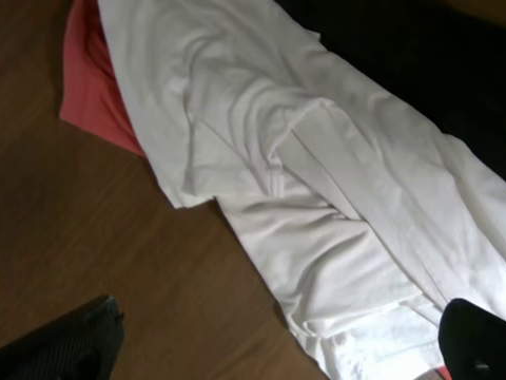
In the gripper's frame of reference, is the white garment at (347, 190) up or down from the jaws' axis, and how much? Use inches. Down: 1.8 inches.
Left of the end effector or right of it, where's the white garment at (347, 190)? Right.
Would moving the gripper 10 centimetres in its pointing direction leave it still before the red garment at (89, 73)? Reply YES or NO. YES.
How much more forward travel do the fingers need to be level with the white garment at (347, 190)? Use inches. Approximately 7.0 inches.
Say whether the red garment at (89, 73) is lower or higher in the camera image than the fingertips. Higher.
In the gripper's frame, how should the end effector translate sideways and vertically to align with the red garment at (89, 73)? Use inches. Left: 6.3 inches and up: 1.6 inches.
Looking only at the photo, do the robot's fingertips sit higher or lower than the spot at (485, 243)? Lower.
